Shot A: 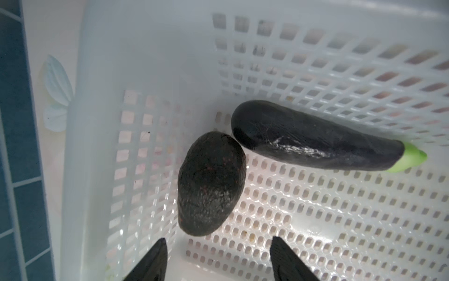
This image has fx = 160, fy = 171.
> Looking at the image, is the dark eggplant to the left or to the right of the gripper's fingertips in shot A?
Right.
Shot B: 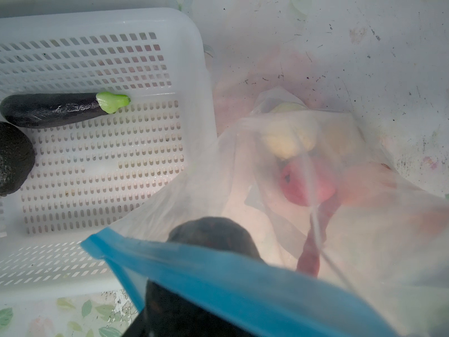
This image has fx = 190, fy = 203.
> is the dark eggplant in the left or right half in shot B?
Left.
